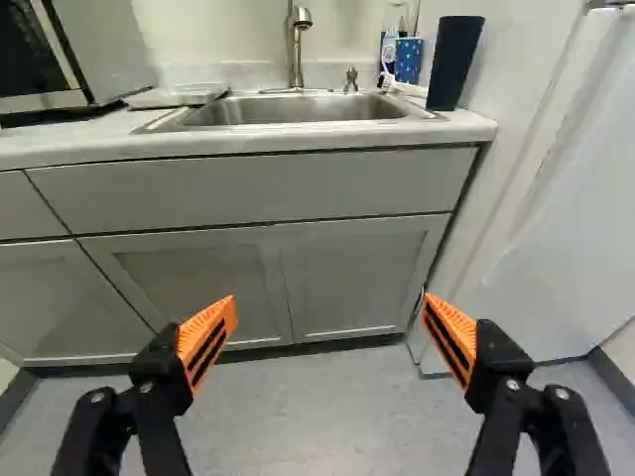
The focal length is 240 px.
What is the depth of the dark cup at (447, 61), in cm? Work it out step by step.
True size ≈ 7.7 cm
Endpoints: (433, 59), (470, 65)
Apparent size = √((470 − 433)² + (65 − 59)²) = 37 px
Distance from the camera = focal length × true size ÷ apparent size = 240 × 7.7 ÷ 37 = 49.9 cm
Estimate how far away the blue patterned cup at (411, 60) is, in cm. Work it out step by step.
True size ≈ 8.4 cm
Endpoints: (396, 59), (422, 61)
Apparent size = √((422 − 396)² + (61 − 59)²) = 26 px
Distance from the camera = focal length × true size ÷ apparent size = 240 × 8.4 ÷ 26 = 77.5 cm
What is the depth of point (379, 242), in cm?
64.1
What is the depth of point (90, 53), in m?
0.535
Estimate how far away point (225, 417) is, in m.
0.825
